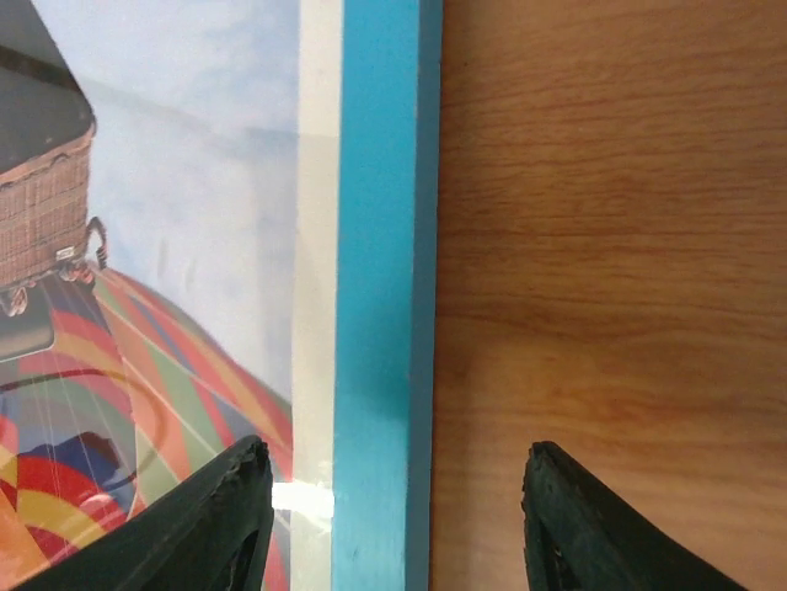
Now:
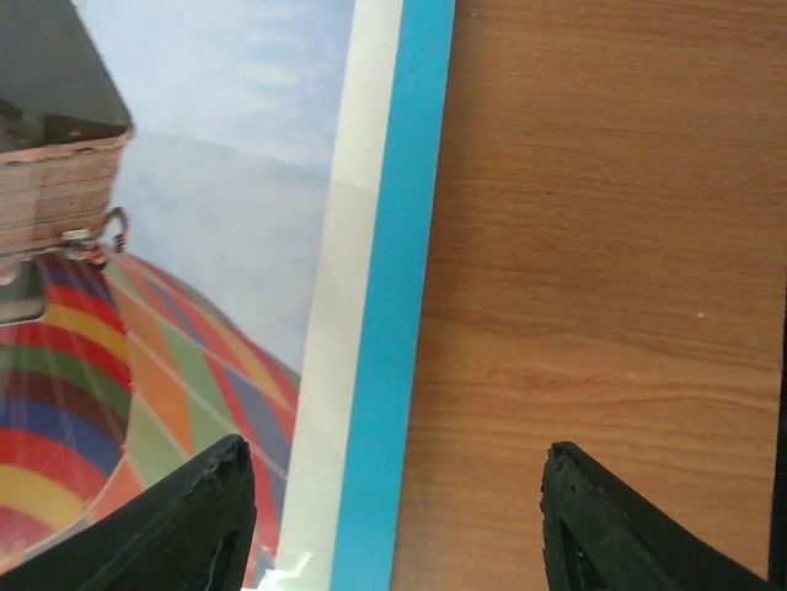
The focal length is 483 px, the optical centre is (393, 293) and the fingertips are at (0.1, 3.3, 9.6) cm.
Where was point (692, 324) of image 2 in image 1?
out of view
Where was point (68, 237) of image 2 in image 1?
[60, 256]
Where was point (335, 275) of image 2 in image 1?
[315, 270]
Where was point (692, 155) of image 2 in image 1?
out of view
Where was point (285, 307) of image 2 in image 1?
[266, 318]
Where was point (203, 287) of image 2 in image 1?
[181, 301]
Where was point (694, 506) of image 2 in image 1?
out of view
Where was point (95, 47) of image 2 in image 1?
[50, 35]
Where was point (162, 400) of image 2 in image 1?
[161, 433]
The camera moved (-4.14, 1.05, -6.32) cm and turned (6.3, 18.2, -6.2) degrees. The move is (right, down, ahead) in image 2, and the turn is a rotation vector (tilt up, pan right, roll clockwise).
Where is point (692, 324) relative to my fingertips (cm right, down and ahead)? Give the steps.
Same point in image 1: out of view, so can't triangulate
Estimated depth ≈ 18.4 cm
Right of the camera ≈ 11.6 cm
Down from the camera ≈ 1.2 cm
From the fingertips = (right, down, depth) − fingertips = (11.6, 1.2, 18.4) − (0.1, 3.3, 9.6) = (11.5, -2.1, 8.8) cm
Between the fingers? no
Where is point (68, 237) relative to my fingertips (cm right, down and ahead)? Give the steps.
Same point in image 1: (60, 256)
Lens distortion: small
With the camera's turn undone = (60, 256) rotated by (-6.3, -18.2, 6.2) degrees = (-232, 248)
Parallax in x = -232 − 68 = -300 px
Pixels from centre = -232 − 393 = -625 px
Depth = (focal length × move right − pixels from centre × move ahead) / parallax = (483 × (-4.14) − (-625) × (-6.32)) / (-300) = (-1999.62 − 3950) / (-300) = -5949.62 / (-300) = 19.8 cm
Right of the camera ≈ -13.5 cm
Down from the camera ≈ -2.3 cm
From the fingertips = (right, down, depth) − fingertips = (-13.5, -2.3, 19.8) − (0.1, 3.3, 9.6) = (-13.6, -5.6, 10.2) cm
Between the fingers? no
